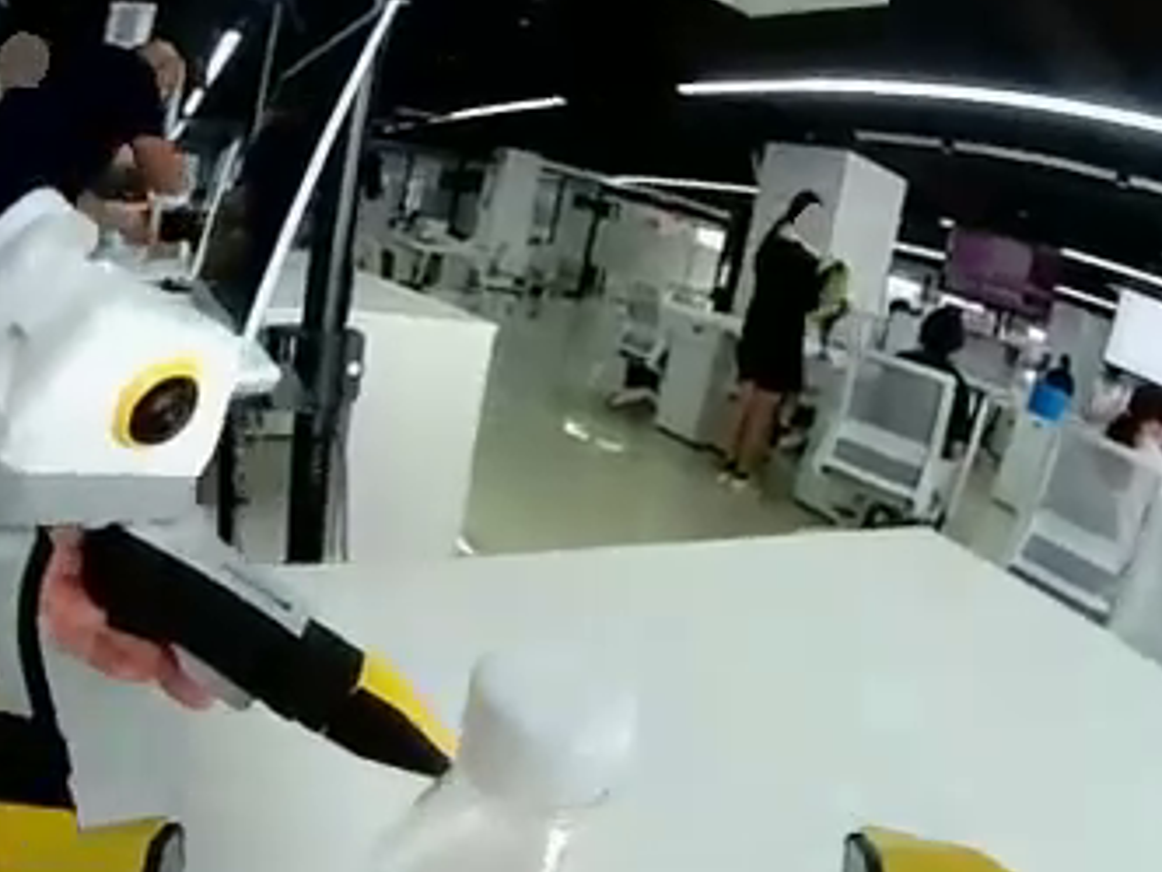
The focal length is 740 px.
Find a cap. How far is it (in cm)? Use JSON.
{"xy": [551, 723], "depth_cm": 12.4}
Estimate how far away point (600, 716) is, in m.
0.128
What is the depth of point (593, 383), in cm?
492.0
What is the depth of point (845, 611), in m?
0.624
